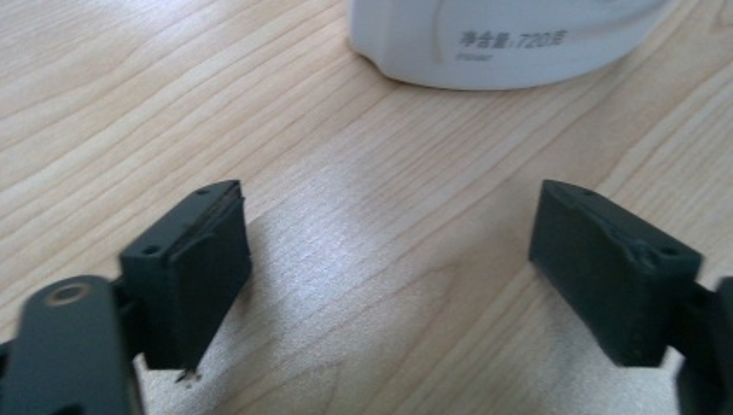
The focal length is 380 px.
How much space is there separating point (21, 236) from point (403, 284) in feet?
0.352

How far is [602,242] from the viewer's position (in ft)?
0.225

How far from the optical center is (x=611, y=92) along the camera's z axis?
12.8 centimetres

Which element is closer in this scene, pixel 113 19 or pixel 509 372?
pixel 509 372

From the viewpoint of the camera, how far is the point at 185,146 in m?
0.116

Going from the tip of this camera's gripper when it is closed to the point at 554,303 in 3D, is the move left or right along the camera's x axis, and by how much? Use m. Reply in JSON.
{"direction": "right", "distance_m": 0.040}

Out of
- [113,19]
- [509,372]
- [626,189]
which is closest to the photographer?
[509,372]

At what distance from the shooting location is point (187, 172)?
0.371ft

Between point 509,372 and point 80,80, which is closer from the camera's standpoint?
point 509,372

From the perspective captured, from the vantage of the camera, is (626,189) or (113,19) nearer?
(626,189)

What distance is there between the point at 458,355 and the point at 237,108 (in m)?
0.100

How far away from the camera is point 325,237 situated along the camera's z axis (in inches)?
4.18

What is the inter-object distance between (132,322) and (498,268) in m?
0.086

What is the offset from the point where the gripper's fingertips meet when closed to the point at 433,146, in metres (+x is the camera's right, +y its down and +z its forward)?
(0.011, -0.021, 0.007)

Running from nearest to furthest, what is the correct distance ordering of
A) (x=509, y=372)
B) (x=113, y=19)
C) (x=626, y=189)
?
1. (x=509, y=372)
2. (x=626, y=189)
3. (x=113, y=19)

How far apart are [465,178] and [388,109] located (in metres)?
0.034

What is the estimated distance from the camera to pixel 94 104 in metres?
0.122

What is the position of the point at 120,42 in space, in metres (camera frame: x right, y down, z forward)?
(-0.087, -0.059, 0.132)

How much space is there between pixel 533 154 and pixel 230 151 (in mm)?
95

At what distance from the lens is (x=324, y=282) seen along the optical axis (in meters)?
0.101

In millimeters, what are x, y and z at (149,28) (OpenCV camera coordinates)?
(-79, -65, 135)

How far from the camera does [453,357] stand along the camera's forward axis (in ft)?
0.311

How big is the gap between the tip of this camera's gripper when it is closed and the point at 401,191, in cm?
0.7

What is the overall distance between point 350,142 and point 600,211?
7.2 centimetres

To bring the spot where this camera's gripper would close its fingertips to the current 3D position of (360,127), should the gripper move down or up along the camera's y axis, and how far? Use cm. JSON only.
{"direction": "up", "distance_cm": 2.8}

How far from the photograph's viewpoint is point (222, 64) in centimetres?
12.9

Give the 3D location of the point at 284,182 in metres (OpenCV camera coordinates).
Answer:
(-0.025, -0.008, 0.112)
